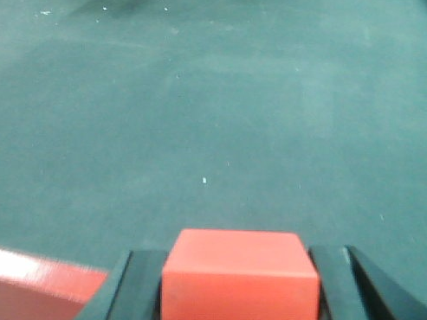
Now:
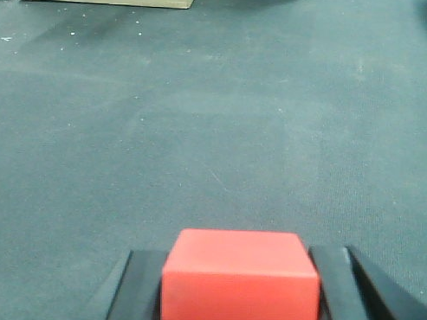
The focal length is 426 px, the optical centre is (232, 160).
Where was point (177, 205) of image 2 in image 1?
[215, 139]
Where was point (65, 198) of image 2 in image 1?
[120, 134]
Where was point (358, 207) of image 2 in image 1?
[367, 140]
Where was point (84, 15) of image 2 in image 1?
out of view
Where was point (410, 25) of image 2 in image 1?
[411, 1]
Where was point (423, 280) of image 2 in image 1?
[422, 190]
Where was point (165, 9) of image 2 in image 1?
out of view
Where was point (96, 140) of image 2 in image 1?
[139, 92]
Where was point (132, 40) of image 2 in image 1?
[159, 14]
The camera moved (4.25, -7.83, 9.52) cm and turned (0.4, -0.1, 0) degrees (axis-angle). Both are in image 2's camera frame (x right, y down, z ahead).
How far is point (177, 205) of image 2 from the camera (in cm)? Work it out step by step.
Same point in image 1: (215, 139)
Lens distortion: small
With the camera's turn undone = (215, 139) rotated by (-0.4, 0.1, 0) degrees = (216, 142)
Disparity in y = 142 - 205 = -63 px
Pixels from centre = 142 - 160 = -18 px
Depth = (focal length * move down - pixels from centre * move ahead) / disparity = (426 * (-7.83) - (-18) * 9.52) / (-63) = (-3335.58 - (-171.36)) / (-63) = -3164.22 / (-63) = 50.2 cm
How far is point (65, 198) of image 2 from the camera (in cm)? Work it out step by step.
Same point in image 1: (120, 134)
Lens distortion: small
With the camera's turn undone = (120, 134) rotated by (-0.4, 0.1, 0) degrees = (121, 137)
Disparity in y = 137 - 198 = -61 px
Pixels from centre = 137 - 160 = -23 px
Depth = (focal length * move down - pixels from centre * move ahead) / disparity = (426 * (-7.83) - (-23) * 9.52) / (-61) = (-3335.58 - (-218.96)) / (-61) = -3116.62 / (-61) = 51.1 cm
